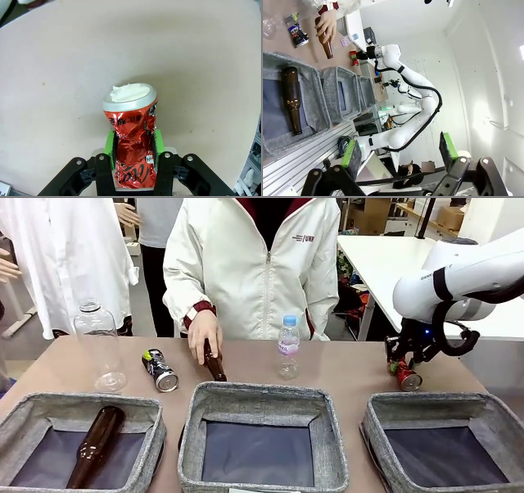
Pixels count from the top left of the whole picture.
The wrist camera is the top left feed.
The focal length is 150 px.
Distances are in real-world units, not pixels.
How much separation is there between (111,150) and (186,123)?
109 mm

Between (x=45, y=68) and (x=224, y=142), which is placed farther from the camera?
(x=224, y=142)

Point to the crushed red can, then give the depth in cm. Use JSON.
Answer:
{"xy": [129, 107], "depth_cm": 12.1}

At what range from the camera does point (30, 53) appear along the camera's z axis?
15.3cm

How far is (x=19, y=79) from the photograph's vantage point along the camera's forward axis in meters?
0.163

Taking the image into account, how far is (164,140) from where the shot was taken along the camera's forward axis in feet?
0.611

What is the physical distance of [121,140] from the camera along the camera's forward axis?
0.441 feet

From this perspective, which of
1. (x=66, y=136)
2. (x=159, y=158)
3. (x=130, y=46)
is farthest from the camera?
(x=66, y=136)

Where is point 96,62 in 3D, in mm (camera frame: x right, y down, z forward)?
(-38, -42, 157)

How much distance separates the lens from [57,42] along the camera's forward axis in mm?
150

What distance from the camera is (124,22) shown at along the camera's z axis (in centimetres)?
14.3

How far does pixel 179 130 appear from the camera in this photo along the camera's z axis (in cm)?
18.2

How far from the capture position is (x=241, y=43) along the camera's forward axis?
144mm

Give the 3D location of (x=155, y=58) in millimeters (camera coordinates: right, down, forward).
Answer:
(27, -46, 155)

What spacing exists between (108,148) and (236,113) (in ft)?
0.590

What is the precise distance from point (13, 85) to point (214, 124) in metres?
0.292

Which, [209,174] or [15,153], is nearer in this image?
[209,174]

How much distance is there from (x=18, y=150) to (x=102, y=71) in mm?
217
